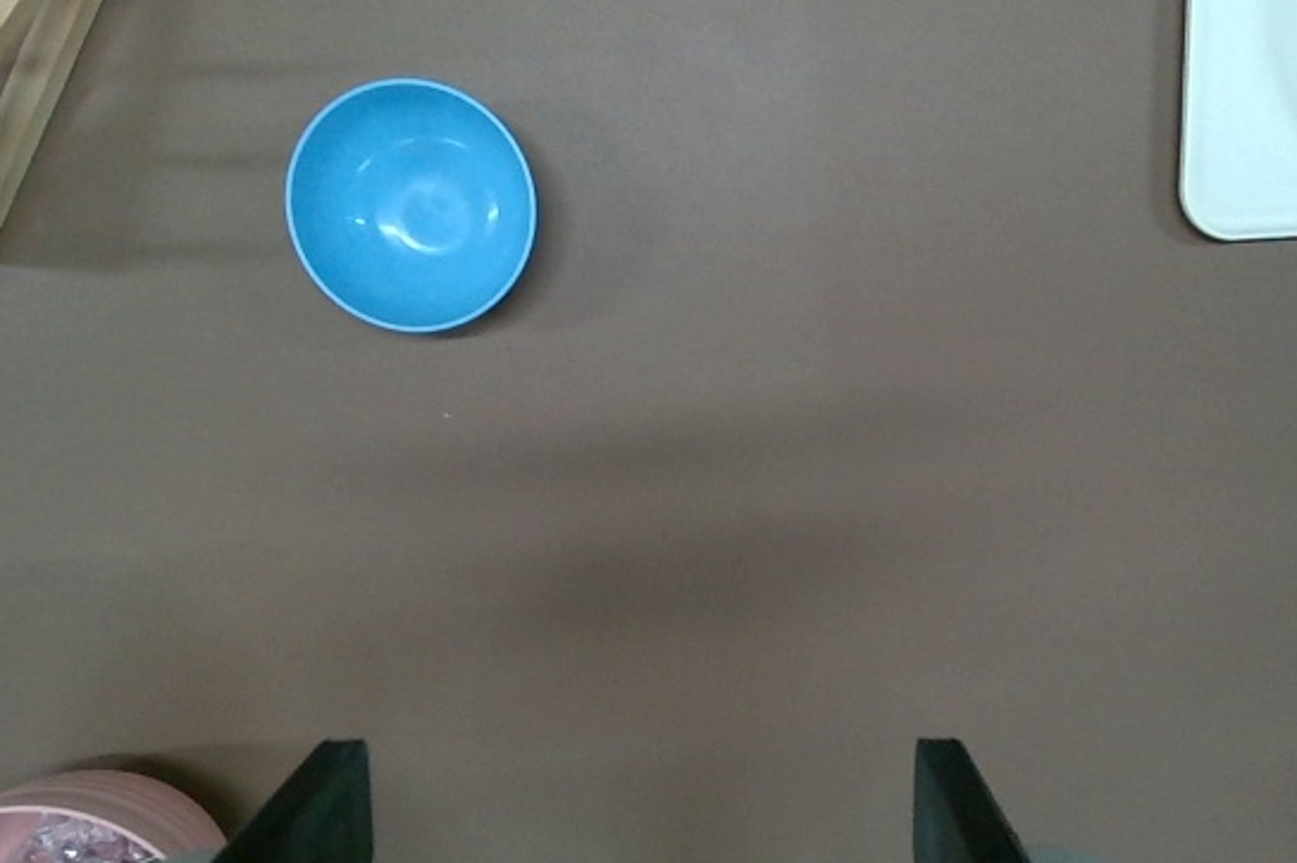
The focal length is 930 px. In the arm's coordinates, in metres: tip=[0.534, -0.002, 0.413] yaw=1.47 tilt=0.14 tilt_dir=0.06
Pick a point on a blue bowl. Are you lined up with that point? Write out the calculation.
Blue bowl: pixel (413, 199)
Going straight down, the gripper lands at: (672, 364)
Error right in the image ≈ -0.148 m
Error up in the image ≈ 0.103 m
Image right, in the arm's axes = (cos(yaw), sin(yaw)) = (cos(1.47), sin(1.47)) = (0.101, 0.995)
Image up, in the arm's axes = (-sin(yaw), cos(yaw)) = (-0.995, 0.101)
Move = error right × image right + error up × image up = -0.148 × (0.101, 0.995) + 0.103 × (-0.995, 0.101) = (-0.117, -0.137) m
Target = tip + move = (0.534, -0.002) + (-0.117, -0.137) = (0.417, -0.139) m
Length of the move = √((-0.117)² + (-0.137)²) = 0.180 m
Lined up (within 0.02 m)? 0.180 ≥ 0.02, so no
